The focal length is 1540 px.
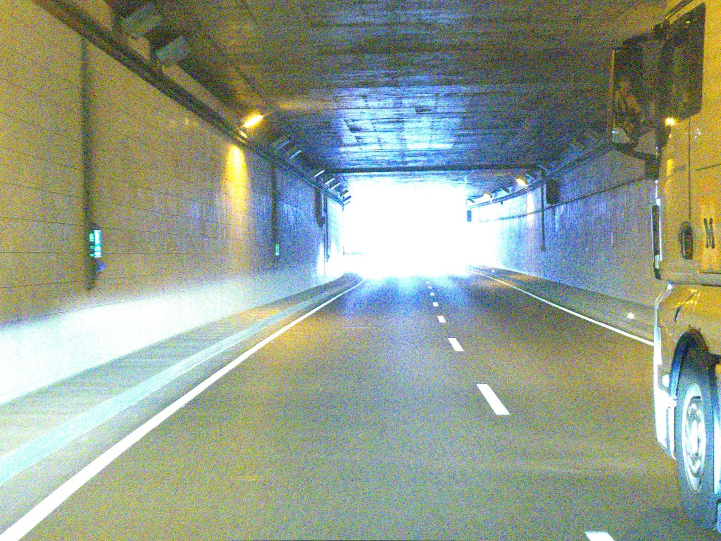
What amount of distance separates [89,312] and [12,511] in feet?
25.3

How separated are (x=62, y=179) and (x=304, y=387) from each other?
3.56 meters

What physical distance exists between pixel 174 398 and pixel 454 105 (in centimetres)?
1979

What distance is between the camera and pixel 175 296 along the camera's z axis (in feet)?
73.7

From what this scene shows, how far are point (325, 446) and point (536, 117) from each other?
89.5 ft

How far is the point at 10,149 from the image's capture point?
13103 millimetres

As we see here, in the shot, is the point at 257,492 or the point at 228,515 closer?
the point at 228,515

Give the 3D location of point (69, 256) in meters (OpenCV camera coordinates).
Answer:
(-2.90, -0.14, 15.36)

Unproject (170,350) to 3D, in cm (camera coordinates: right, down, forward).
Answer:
(-253, 106, 2057)

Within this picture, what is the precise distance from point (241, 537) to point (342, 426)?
4.93 meters

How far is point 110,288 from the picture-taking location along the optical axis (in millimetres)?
17493

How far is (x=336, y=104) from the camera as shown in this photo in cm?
3344

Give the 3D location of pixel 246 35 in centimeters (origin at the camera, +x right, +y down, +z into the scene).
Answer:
(-166, -340, 2247)

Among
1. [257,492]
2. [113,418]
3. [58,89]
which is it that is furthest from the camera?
[58,89]

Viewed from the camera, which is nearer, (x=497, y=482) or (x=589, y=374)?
(x=497, y=482)

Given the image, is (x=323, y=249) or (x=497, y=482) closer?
(x=497, y=482)

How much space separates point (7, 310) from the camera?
12.8m

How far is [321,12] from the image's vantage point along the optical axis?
66.8 feet

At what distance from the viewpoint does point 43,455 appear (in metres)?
10.5

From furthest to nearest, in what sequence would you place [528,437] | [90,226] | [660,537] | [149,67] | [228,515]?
[149,67] → [90,226] → [528,437] → [228,515] → [660,537]

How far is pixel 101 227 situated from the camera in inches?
678

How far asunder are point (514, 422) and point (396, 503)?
4.31 m

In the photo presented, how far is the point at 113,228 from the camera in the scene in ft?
58.0
